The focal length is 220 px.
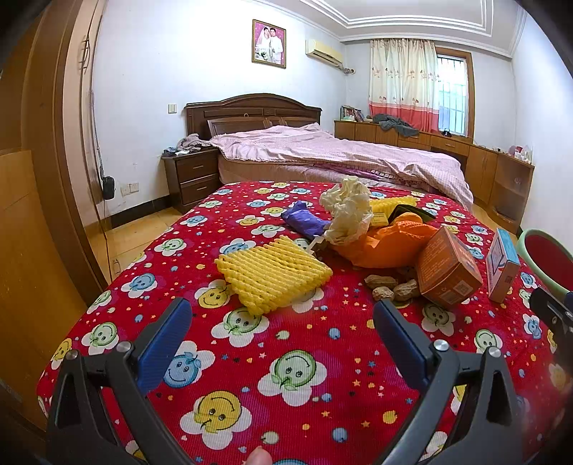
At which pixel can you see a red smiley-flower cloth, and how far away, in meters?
[294, 372], 0.118 meters

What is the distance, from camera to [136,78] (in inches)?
48.52

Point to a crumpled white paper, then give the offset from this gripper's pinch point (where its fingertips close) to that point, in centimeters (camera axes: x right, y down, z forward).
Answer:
(347, 209), offset (6.3, -6.1, 8.0)

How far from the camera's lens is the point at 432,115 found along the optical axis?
8.010ft

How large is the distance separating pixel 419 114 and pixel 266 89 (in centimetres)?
236.9

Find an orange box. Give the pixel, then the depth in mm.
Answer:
(448,272), 128 mm

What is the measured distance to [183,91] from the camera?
1.613 metres

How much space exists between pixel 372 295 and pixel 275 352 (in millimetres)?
95

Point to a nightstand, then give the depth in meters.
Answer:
(190,175), 1.678 meters

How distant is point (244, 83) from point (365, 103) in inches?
91.75

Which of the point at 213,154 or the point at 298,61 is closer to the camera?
the point at 213,154

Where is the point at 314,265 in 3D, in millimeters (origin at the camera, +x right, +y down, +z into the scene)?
(27, 25, 191)

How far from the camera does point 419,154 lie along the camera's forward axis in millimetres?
1654

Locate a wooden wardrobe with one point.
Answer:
[32, 215]

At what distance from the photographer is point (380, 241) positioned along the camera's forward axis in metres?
0.177

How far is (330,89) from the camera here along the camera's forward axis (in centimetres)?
308.9

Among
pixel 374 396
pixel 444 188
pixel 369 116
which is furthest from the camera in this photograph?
pixel 369 116

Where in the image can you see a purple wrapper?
(304, 224)

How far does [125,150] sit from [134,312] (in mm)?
1977

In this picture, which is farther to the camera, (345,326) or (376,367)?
(345,326)

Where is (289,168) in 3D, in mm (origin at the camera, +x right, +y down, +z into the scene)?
(34, -414, 1298)

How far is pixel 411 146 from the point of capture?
2.660 metres

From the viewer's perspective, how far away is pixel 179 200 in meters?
1.748
